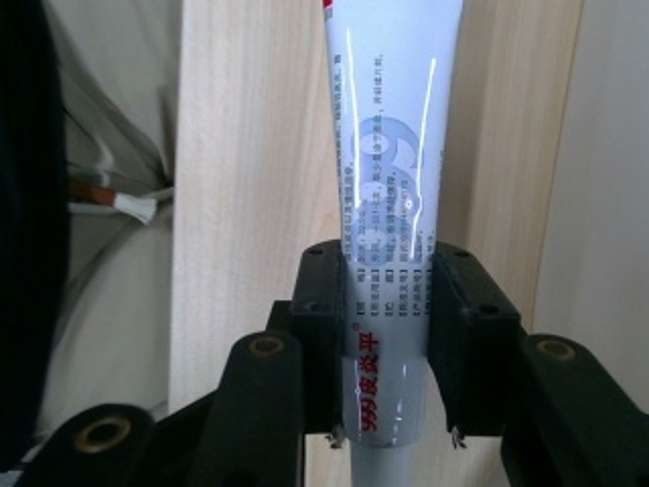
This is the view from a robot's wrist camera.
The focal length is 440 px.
**which one is more distant pixel (9, 187) or pixel (295, 59)**
pixel (9, 187)

**Next: pixel (147, 348) or pixel (347, 366), which is closer to the camera?**
pixel (347, 366)

**In this picture, how far from the camera is pixel (130, 260) (mm)? No need to be exact.**
288 millimeters

**Camera-to-pixel (110, 149) range (mm)? No need to be exact.**
278 millimeters

**distance camera pixel (29, 74)
(in mm) No need to be exact.**
240 millimeters

